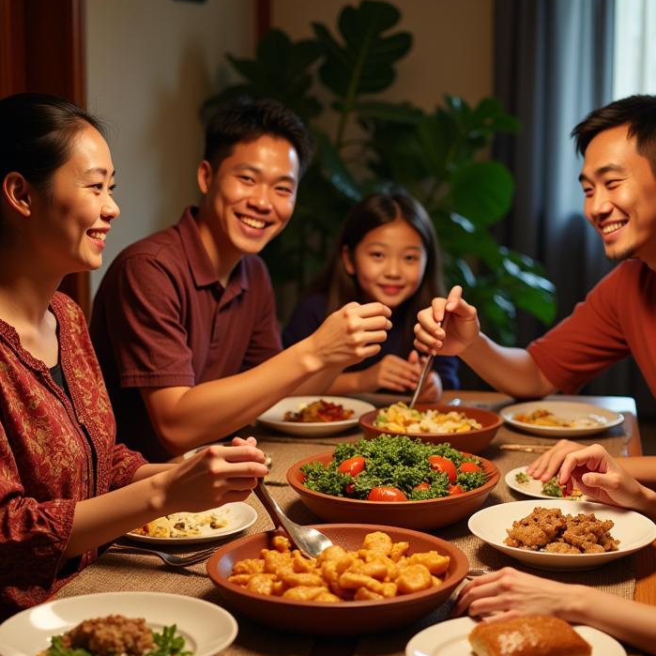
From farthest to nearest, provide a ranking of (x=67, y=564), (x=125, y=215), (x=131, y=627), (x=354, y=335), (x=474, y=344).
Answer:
(x=125, y=215) → (x=474, y=344) → (x=354, y=335) → (x=67, y=564) → (x=131, y=627)

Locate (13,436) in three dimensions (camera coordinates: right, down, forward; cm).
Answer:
(-47, 16, 173)

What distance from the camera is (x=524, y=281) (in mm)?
4793

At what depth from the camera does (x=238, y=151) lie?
9.10ft

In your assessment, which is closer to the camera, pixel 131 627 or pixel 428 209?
pixel 131 627

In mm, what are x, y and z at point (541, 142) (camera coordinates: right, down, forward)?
(1023, -893, 5341)

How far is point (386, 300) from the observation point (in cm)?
320

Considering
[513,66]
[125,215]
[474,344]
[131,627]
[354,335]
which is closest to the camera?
[131,627]

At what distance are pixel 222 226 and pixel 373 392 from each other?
1.96ft

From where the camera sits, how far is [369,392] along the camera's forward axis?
2962mm

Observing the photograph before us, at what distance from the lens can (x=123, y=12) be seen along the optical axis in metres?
4.07

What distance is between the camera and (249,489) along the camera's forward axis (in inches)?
62.9

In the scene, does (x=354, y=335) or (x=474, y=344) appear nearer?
(x=354, y=335)

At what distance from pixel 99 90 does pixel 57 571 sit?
254 cm

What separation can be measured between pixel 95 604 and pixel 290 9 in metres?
4.61

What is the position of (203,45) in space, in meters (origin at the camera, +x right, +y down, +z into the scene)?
(-0.55, -1.24, 4.92)

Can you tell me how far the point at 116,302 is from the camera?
2.55m

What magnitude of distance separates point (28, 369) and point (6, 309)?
0.13 m

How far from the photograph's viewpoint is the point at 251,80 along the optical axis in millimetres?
4922

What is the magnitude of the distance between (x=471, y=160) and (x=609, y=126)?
249 cm

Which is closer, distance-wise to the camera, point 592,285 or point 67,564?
point 67,564

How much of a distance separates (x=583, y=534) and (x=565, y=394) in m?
1.38

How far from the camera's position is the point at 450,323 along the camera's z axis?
2666 millimetres
